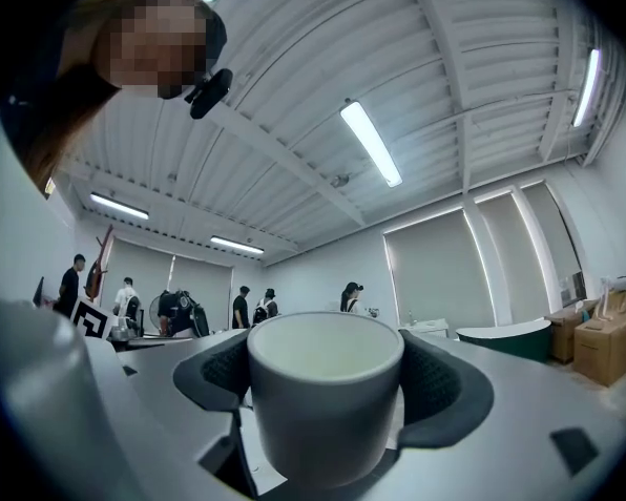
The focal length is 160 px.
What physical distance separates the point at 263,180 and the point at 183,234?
3.491 meters

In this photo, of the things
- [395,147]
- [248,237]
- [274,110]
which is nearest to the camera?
[274,110]

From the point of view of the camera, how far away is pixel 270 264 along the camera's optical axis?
5.987 m

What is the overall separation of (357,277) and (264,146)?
3.247m

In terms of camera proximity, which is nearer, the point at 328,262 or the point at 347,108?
the point at 347,108

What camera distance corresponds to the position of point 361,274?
11.979 ft

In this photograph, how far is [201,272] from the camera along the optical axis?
4.952 meters

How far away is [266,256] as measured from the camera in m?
6.070

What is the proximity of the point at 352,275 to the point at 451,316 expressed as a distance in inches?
91.31

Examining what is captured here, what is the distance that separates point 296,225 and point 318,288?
6.058ft

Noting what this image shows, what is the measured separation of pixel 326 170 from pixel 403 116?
1353 mm

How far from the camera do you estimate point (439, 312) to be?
2.375 meters

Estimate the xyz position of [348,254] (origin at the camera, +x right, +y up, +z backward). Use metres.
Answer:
(0.908, -0.109, -4.029)

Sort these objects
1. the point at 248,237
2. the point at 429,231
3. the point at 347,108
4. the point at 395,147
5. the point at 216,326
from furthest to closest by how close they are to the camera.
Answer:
the point at 216,326 → the point at 248,237 → the point at 429,231 → the point at 395,147 → the point at 347,108

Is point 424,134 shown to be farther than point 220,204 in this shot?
No

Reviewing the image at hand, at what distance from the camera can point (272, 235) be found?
4319mm

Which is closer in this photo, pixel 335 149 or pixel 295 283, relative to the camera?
pixel 335 149

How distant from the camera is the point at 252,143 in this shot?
1.602 meters

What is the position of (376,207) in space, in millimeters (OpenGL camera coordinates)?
(1389, 952, -3266)

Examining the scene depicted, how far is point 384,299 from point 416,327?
93.0 centimetres

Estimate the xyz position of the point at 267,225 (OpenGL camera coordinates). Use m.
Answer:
(-1.135, 0.624, -3.853)

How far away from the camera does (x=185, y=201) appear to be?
108.26 inches

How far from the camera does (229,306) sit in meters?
5.309
